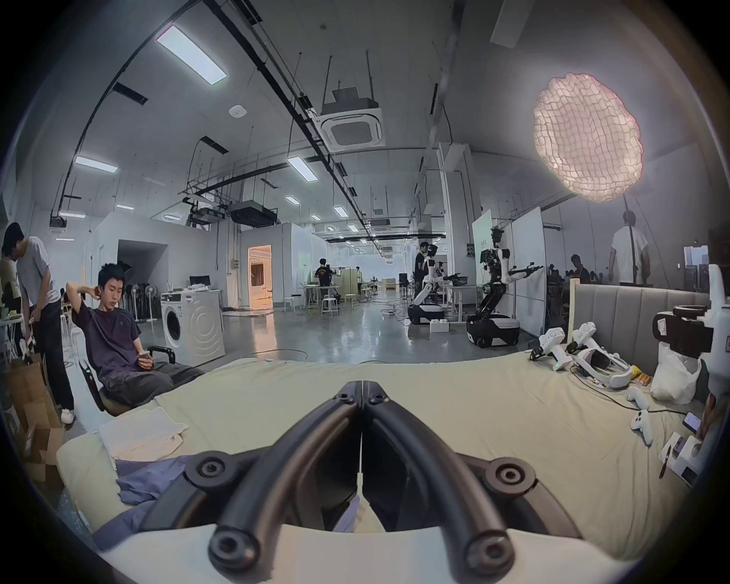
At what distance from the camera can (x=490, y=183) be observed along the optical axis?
224.38 inches

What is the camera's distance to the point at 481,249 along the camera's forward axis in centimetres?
385.6

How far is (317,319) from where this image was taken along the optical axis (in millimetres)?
4901

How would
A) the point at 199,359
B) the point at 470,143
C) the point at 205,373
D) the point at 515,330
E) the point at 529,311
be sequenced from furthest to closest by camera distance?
1. the point at 470,143
2. the point at 529,311
3. the point at 515,330
4. the point at 199,359
5. the point at 205,373

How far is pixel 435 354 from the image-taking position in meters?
2.407

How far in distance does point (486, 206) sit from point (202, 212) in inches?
360.75

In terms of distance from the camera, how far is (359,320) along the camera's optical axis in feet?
15.407

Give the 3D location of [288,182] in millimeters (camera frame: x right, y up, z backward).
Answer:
(-2567, 3698, -6323)

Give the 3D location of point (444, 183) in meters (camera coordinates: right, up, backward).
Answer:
(2.352, 3.255, -5.644)

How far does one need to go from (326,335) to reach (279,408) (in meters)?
3.053

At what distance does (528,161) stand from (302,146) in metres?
7.121

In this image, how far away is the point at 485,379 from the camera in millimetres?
736

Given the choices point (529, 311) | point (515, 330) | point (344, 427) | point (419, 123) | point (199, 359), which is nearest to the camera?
point (344, 427)

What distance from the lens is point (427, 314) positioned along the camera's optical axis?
12.583ft

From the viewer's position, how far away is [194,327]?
6.064ft

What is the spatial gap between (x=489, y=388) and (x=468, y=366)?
22.7 cm

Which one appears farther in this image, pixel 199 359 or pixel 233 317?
pixel 233 317

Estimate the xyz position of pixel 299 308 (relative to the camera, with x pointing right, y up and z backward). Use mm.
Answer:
(-2040, -492, -6485)

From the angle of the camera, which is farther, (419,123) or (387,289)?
(387,289)

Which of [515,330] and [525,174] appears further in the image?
[525,174]

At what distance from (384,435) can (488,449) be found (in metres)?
0.522

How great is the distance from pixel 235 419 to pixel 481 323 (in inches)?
103.92

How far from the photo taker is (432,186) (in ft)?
20.939
